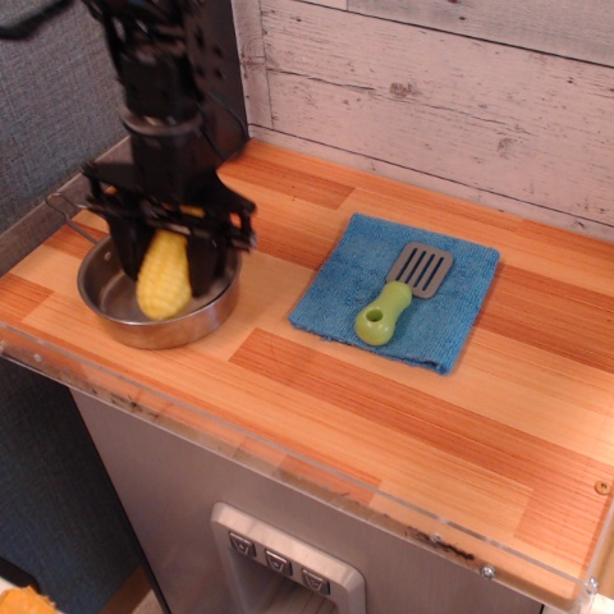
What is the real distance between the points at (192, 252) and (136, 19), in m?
0.129
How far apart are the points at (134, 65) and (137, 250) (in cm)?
12.0
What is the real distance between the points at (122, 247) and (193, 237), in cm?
5.1
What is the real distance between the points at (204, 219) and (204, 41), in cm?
9.6
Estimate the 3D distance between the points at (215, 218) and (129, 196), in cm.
5.4
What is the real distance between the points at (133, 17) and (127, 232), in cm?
13.0
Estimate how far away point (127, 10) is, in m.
0.340
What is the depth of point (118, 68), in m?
0.388
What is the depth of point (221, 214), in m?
0.436
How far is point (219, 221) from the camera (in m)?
0.431
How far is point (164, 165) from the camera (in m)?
0.409
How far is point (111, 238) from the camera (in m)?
0.448
